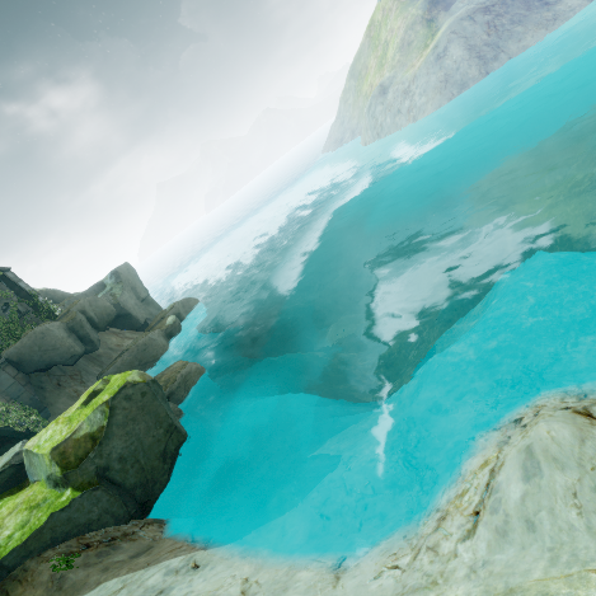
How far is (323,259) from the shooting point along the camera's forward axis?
41055 mm

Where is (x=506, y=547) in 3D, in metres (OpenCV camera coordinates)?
(2.24, 2.68, 4.22)

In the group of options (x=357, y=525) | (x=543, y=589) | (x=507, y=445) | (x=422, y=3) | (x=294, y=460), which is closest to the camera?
(x=543, y=589)

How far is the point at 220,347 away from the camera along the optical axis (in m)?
28.1

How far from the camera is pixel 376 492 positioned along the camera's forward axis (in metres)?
6.76

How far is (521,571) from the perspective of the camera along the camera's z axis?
3.76 m

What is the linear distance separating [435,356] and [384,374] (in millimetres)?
11904

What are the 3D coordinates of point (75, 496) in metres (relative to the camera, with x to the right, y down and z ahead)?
(-4.71, 4.23, 8.50)

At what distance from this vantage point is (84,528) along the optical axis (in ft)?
27.7

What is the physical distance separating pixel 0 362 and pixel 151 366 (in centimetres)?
704

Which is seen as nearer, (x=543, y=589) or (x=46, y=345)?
(x=543, y=589)

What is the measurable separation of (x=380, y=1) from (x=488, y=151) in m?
41.7

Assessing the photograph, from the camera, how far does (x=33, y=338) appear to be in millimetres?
20851

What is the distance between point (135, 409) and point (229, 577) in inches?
188

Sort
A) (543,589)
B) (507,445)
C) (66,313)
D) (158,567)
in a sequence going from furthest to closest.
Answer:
(66,313) > (158,567) > (507,445) > (543,589)

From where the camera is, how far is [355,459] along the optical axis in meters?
7.97

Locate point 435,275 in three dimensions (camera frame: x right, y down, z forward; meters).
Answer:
(9.09, -1.44, 26.86)

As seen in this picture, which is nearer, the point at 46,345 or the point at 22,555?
the point at 22,555

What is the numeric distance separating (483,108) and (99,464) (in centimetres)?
3239

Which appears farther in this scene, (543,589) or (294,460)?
(294,460)

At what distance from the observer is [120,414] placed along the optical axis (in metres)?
9.54

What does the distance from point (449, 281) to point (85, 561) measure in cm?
2327

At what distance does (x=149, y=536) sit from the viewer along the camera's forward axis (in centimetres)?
866
